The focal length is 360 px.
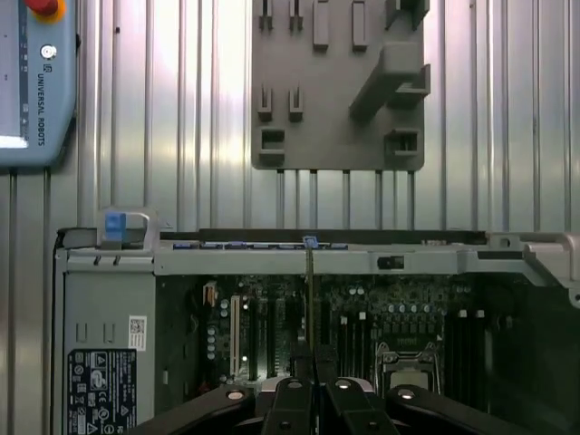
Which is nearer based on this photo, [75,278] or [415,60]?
[75,278]

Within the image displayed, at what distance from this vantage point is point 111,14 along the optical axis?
429 mm

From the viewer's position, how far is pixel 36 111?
1.285 ft

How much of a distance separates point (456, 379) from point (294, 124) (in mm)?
352

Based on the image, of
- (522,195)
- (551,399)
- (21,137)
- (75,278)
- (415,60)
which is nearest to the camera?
(75,278)

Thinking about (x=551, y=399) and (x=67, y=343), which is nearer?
(x=67, y=343)

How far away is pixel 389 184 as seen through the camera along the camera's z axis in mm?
435

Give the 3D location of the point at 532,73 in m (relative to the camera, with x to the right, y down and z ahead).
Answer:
(0.304, -0.186, 0.443)

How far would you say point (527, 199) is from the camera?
43.9cm

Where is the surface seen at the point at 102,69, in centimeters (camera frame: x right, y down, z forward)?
(-22.3, -18.4, 42.6)

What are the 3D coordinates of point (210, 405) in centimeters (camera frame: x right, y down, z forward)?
(-2.2, 5.1, 10.0)

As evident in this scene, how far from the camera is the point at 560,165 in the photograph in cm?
44.1

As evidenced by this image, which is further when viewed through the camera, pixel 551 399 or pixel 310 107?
pixel 310 107

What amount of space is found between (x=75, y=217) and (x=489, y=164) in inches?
19.89

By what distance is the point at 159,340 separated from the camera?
27.5 centimetres

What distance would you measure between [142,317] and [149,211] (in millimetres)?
86

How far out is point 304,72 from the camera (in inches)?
16.83

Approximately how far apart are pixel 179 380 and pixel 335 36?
0.41 meters

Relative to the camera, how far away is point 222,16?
43.4cm

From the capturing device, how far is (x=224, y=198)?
431mm

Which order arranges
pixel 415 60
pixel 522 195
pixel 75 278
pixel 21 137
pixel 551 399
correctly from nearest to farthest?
pixel 75 278 → pixel 415 60 → pixel 551 399 → pixel 21 137 → pixel 522 195

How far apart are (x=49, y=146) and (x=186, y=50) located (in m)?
0.19

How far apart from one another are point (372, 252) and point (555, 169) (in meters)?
0.34
